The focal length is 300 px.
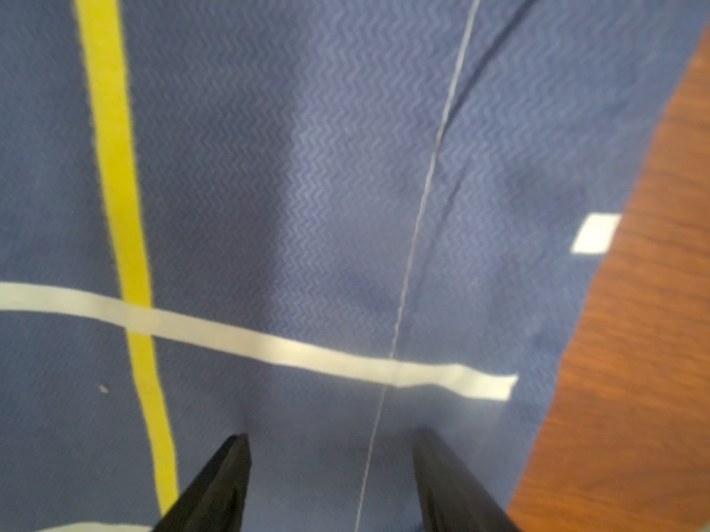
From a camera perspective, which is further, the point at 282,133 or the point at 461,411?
the point at 461,411

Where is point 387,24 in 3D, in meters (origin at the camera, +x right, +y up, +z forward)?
(0.006, 0.045, 0.059)

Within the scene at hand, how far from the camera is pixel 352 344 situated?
88 millimetres

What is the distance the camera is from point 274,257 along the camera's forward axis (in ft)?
0.261

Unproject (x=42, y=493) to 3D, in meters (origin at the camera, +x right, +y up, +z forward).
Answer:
(-0.132, -0.090, 0.117)

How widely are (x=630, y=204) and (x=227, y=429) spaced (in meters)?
0.130

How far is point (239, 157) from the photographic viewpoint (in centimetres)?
7.0

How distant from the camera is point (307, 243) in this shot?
0.078m

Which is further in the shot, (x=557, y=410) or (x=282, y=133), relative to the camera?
(x=557, y=410)

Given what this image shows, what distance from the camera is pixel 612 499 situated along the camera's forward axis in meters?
0.109

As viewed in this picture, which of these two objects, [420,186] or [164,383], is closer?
[420,186]

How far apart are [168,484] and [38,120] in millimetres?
126

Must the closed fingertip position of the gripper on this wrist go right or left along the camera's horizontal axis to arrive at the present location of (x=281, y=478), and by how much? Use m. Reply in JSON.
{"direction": "left", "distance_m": 0.022}

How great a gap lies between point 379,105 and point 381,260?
0.112ft

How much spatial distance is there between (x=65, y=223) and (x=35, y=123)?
2.4cm

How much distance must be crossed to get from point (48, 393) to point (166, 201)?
9.0cm

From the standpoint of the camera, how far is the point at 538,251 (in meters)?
0.077

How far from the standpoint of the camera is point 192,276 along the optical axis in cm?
8.3

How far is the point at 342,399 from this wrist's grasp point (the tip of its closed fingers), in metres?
0.011

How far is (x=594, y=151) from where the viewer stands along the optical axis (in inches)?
2.66

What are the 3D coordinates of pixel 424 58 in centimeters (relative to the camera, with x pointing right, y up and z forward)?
(1.4, 3.9, 6.1)

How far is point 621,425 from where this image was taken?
0.097m

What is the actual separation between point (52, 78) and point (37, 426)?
0.390 feet

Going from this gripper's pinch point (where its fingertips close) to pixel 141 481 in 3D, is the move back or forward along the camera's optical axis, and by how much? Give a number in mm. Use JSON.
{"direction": "forward", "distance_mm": 22}

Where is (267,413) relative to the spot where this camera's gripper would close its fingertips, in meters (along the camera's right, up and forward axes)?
(-0.024, 0.004, 0.003)
